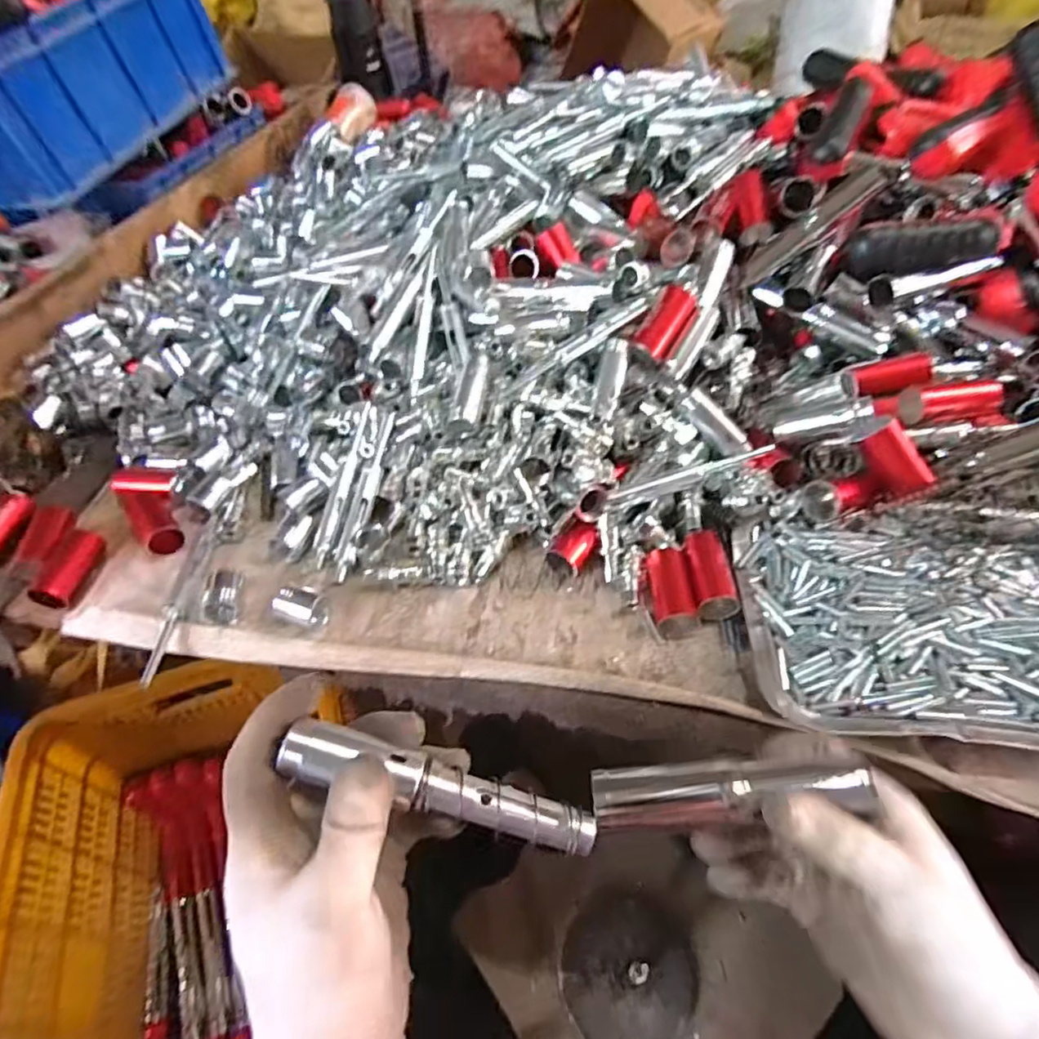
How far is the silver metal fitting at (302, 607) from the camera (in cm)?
44.1
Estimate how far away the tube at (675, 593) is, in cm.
43.9
